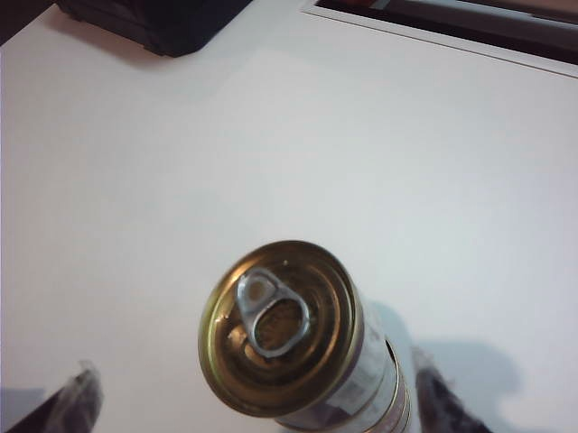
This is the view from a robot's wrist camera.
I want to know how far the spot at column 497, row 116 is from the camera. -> 36.1 cm
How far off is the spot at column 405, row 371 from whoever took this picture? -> 27.5 cm
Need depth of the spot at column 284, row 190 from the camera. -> 38.4 cm
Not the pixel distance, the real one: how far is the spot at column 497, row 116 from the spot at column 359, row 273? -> 18.7 cm
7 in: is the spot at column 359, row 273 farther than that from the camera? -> yes
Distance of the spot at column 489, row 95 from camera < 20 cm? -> no
